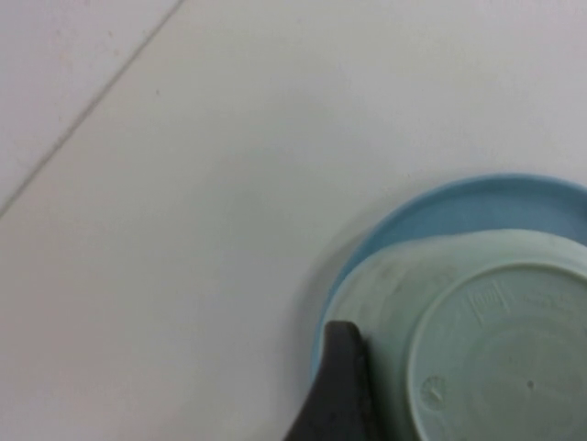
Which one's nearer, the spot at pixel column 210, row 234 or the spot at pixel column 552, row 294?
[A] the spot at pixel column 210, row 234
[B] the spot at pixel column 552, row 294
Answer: B
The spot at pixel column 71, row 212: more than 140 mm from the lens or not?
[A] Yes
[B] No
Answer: A
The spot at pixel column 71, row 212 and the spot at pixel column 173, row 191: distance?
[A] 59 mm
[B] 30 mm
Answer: A
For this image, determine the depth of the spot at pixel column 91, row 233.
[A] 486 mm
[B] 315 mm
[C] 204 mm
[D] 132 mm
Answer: B
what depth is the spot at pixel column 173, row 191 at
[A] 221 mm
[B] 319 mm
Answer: B
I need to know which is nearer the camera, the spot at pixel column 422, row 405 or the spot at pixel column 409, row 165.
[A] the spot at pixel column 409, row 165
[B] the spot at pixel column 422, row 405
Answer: B
